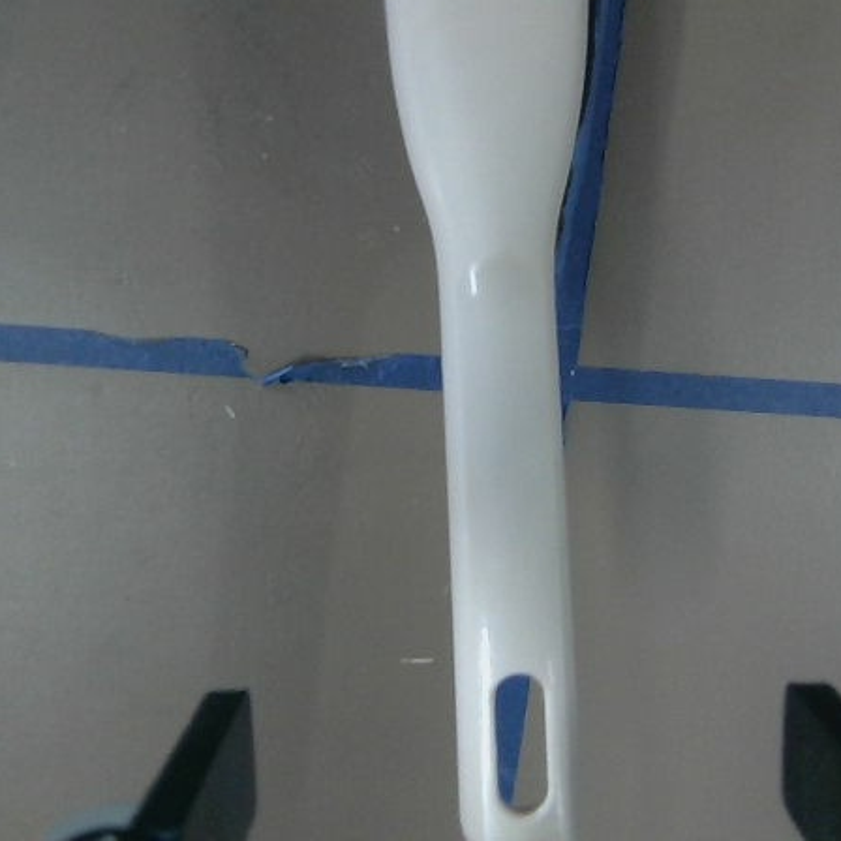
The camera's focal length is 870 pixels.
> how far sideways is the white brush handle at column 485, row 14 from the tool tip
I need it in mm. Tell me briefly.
It's 6 mm to the left.
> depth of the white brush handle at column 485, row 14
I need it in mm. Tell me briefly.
Approximately 157 mm.
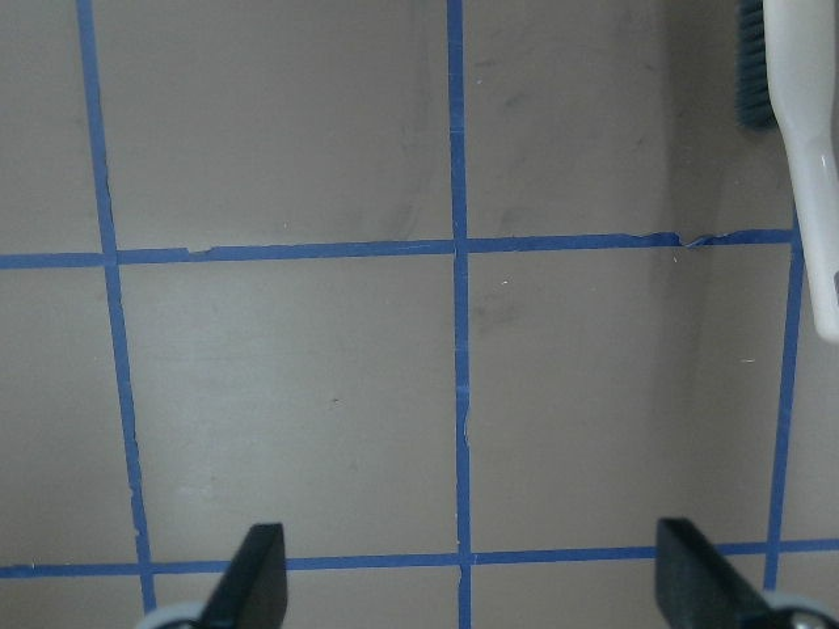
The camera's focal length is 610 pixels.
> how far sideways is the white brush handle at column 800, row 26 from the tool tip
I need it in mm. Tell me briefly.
It's 207 mm to the right.
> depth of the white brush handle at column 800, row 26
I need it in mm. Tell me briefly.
Approximately 350 mm.
